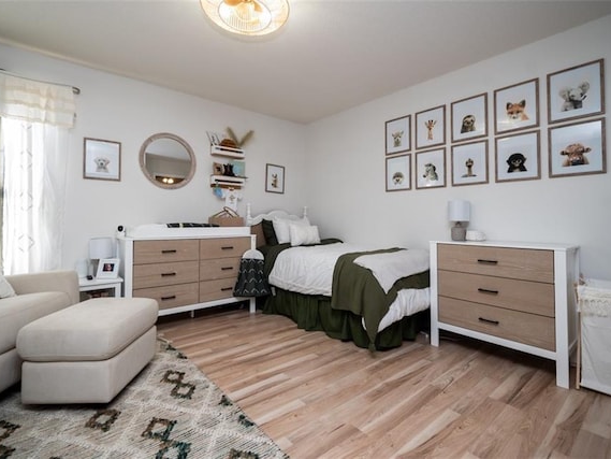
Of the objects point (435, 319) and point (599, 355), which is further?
point (435, 319)

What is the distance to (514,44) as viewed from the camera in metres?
2.46

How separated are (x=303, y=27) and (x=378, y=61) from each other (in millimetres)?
848

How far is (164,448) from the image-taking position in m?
1.26

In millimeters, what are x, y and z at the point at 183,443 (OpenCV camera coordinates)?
(-543, 945, 1298)

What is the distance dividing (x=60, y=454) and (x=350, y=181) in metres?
3.47

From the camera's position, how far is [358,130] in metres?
3.77

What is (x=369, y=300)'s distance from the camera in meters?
2.23

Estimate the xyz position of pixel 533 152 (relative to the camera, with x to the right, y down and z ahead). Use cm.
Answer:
(181, -62, 242)

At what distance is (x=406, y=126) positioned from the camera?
326cm

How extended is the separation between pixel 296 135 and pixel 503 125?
2.63 metres

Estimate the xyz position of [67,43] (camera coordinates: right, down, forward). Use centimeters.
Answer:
(-195, -152, 237)

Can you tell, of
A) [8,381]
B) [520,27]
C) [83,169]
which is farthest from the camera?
[83,169]

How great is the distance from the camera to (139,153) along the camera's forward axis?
304 centimetres

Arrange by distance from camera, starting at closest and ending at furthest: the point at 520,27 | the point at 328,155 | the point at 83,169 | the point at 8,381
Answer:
1. the point at 8,381
2. the point at 520,27
3. the point at 83,169
4. the point at 328,155

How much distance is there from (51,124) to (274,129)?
2461 mm

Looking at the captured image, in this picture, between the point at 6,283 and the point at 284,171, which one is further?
the point at 284,171

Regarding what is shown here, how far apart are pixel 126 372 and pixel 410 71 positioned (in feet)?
10.9

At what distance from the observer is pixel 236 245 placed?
3.14 meters

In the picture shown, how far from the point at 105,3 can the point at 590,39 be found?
3.38 metres

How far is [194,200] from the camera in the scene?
135 inches

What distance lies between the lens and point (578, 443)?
1375mm
